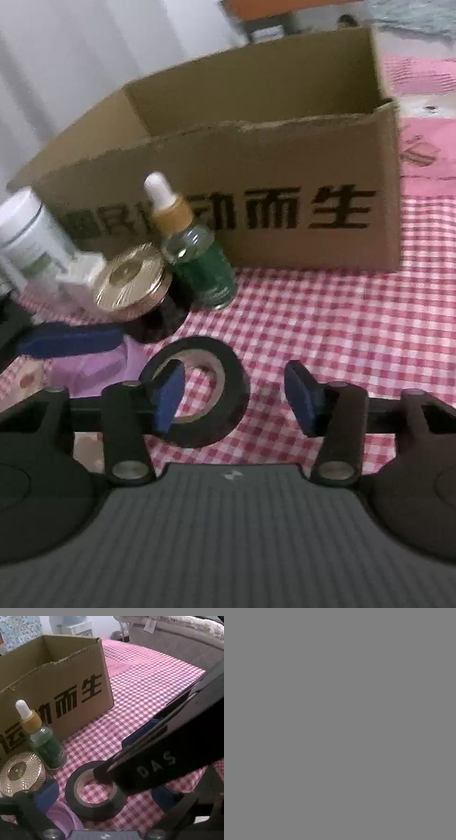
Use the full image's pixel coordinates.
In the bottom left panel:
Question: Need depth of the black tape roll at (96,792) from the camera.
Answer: about 17.7 cm

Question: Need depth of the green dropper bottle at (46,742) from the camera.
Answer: about 17.8 cm

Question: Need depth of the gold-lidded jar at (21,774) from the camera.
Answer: about 15.8 cm

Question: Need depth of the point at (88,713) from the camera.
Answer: about 24.4 cm

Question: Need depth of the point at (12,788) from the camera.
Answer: about 14.8 cm

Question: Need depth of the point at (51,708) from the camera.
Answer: about 19.9 cm

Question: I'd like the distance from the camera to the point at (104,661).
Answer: about 21.4 cm

